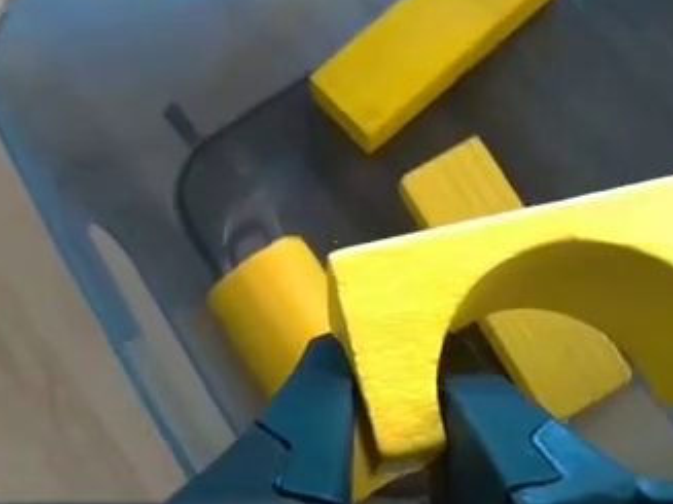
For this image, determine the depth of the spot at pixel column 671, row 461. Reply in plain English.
From the look of it, the spot at pixel column 671, row 461 is 0.181m from the camera.
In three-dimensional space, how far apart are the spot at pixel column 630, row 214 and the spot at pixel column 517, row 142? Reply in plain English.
The spot at pixel column 517, row 142 lies at a distance from the spot at pixel column 630, row 214 of about 0.106m.
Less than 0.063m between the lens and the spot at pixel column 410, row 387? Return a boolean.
false
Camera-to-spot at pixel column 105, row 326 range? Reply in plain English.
From the lens, the spot at pixel column 105, row 326 is about 0.196m away.
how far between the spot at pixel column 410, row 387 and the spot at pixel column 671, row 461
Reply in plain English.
A straight line from the spot at pixel column 410, row 387 to the spot at pixel column 671, row 461 would be 0.128m long.
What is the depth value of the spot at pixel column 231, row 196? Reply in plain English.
Relative to the camera, the spot at pixel column 231, row 196 sits at a depth of 0.204m.
